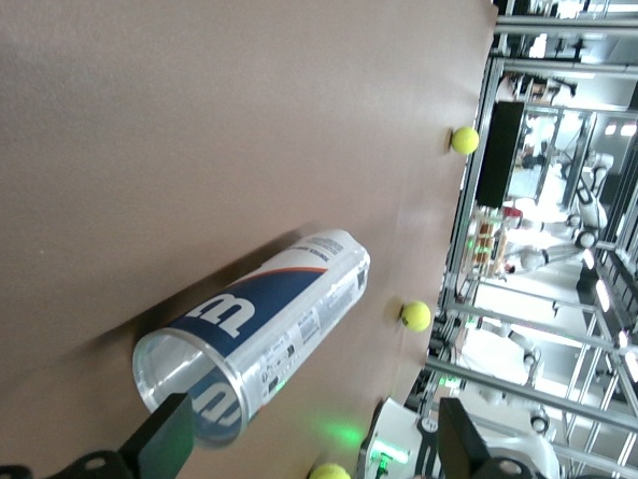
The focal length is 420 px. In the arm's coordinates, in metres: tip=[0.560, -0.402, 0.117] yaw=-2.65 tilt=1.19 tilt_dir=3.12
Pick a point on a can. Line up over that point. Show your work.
Can: at (235, 349)
Going straight down, the gripper lands at: (92, 335)
Gap right in the image ≈ 0.037 m
Gap up in the image ≈ -0.021 m
Image right, in the arm's axes = (cos(yaw), sin(yaw)) = (cos(-2.65), sin(-2.65)) = (-0.882, -0.472)
Image up, in the arm's axes = (-sin(yaw), cos(yaw)) = (0.472, -0.882)
Move = gap right · image right + gap up · image up = 0.037 · (-0.882, -0.472) + (-0.021) · (0.472, -0.882) = (-0.043, 0.001) m
Target = tip + move = (0.560, -0.402) + (-0.043, 0.001) = (0.517, -0.401) m
Length of the move = √((-0.043)² + 0.001²) = 0.043 m
Lined up to begin with (within 0.02 m)? 0.043 ≥ 0.02, so no
